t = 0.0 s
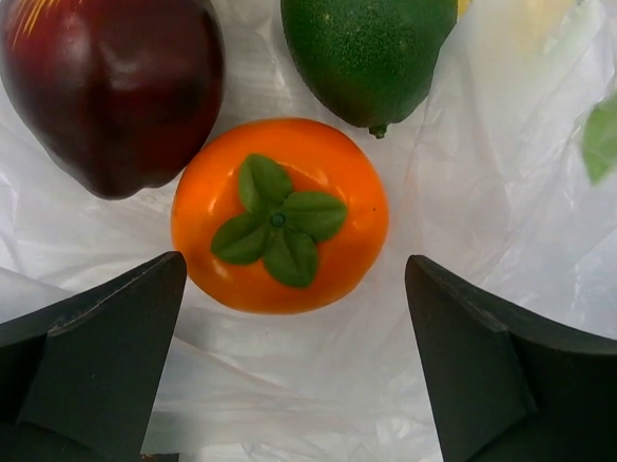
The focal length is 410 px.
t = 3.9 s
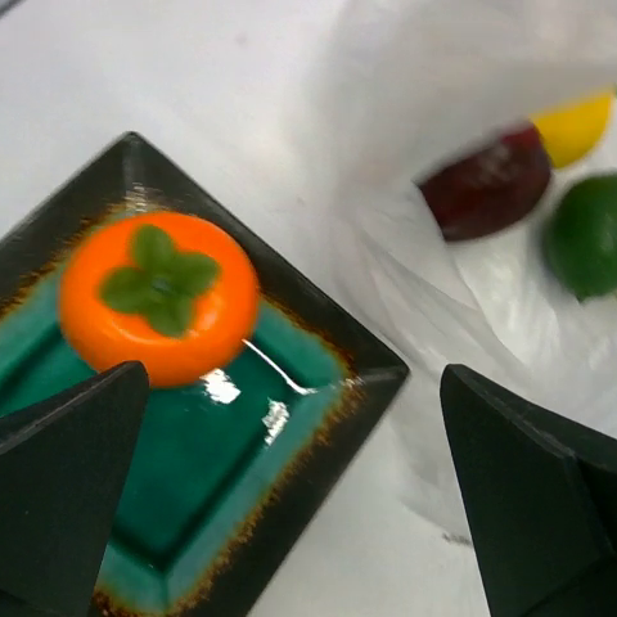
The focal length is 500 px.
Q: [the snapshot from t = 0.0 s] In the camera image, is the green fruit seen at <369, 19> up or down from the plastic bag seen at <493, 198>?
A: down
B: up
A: B
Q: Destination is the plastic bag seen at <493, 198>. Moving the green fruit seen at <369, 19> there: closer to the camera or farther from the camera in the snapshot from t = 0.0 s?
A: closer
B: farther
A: B
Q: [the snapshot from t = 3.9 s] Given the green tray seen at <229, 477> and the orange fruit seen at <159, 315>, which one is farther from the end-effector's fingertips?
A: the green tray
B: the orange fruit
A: A
